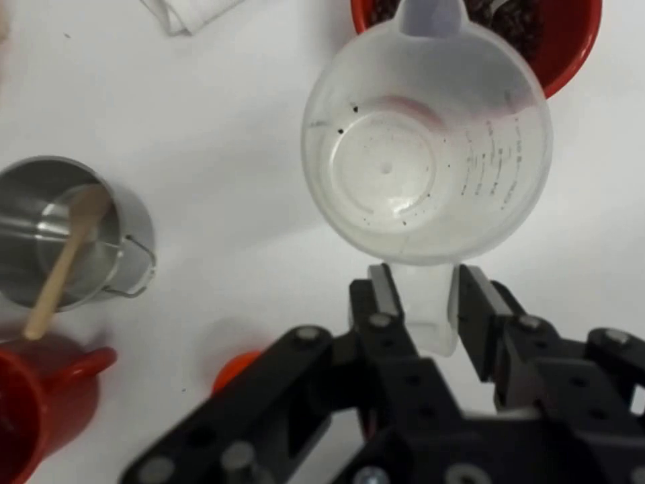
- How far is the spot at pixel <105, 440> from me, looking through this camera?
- ~37.1 cm
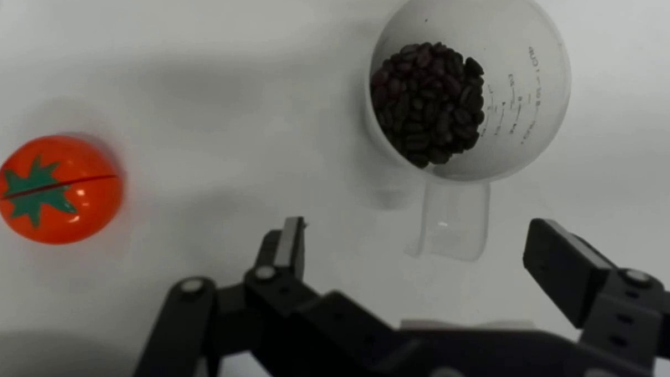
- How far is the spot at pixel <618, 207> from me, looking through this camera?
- ~26.0 cm
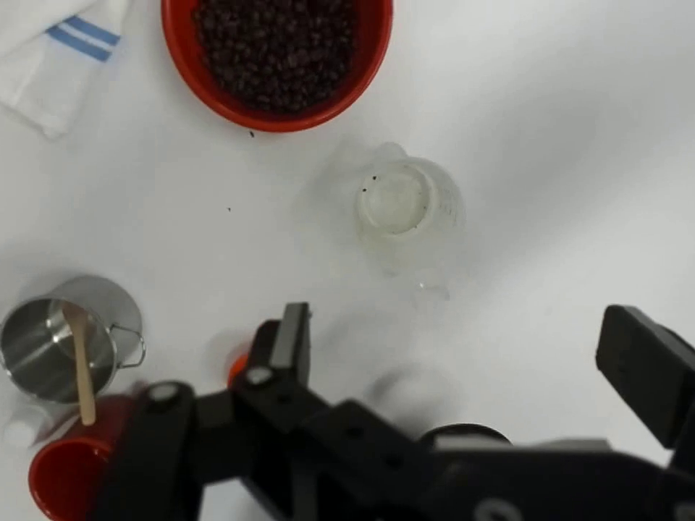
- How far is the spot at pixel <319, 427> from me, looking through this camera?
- ~9.2 cm
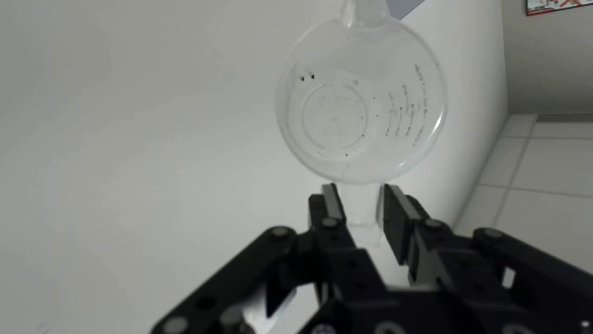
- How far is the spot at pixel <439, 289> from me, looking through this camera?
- ~9.9 cm
